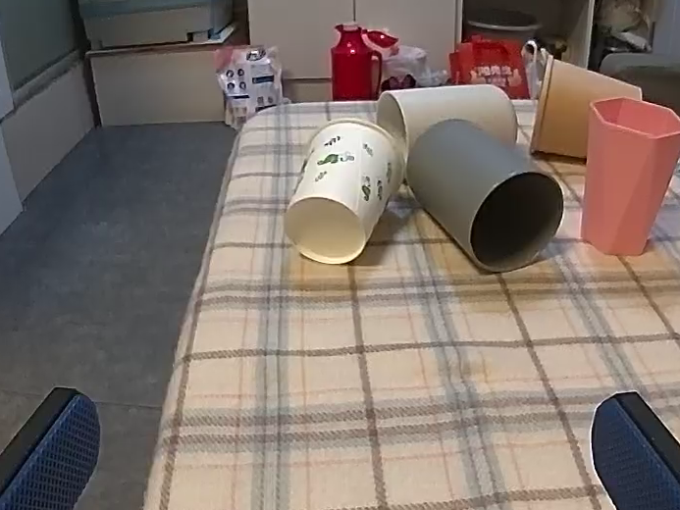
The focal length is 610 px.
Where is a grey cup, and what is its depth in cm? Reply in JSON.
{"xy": [477, 183], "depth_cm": 35.3}
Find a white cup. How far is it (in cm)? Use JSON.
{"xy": [352, 170], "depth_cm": 37.7}
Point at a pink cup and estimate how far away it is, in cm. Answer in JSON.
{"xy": [636, 139], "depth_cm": 33.8}
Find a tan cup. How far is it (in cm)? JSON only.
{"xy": [570, 90], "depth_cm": 47.3}
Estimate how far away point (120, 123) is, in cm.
202.0
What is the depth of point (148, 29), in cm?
185.2
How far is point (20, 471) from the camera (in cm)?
7.7
